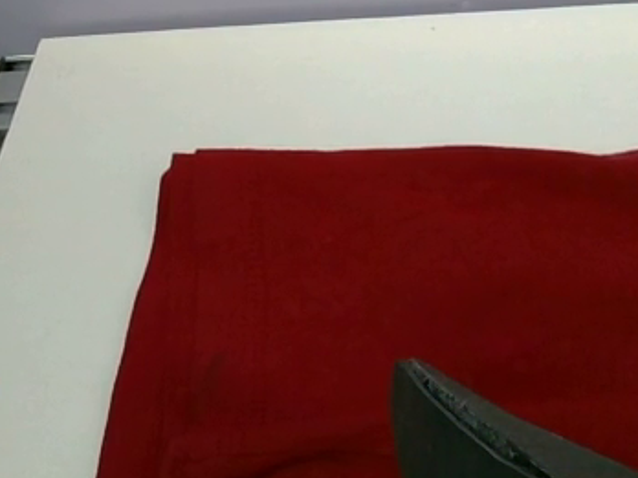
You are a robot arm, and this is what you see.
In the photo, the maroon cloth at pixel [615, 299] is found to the right of the gripper.
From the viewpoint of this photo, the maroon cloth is 9 in away.
